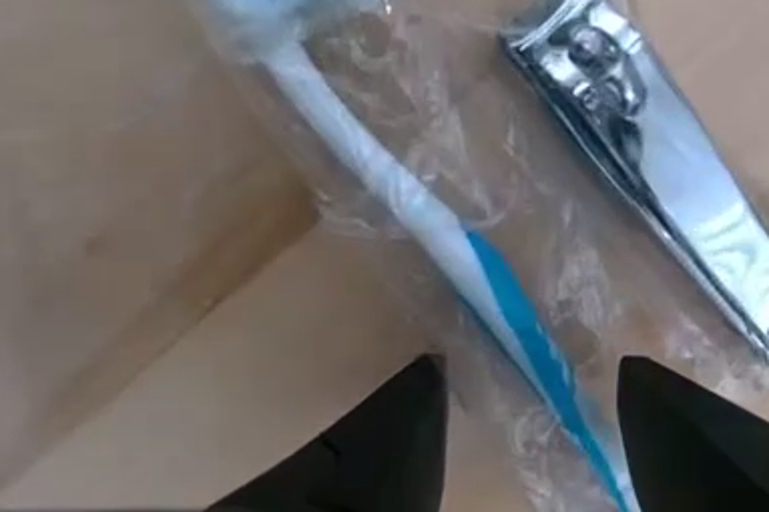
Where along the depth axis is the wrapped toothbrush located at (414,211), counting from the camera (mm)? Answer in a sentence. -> The distance between the lens and the wrapped toothbrush located at (414,211) is 93 millimeters.
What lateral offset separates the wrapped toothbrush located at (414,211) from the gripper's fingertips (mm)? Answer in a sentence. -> The off-center distance of the wrapped toothbrush located at (414,211) from the gripper centerline is 19 millimeters left.
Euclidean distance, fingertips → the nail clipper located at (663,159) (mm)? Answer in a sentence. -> Measured at the fingertips, my distance to the nail clipper located at (663,159) is 43 millimeters.
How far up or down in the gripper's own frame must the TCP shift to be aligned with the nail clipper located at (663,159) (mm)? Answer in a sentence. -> The up/down move of the end effector in its own frame that lines it up with the nail clipper located at (663,159) is 38 millimeters up.
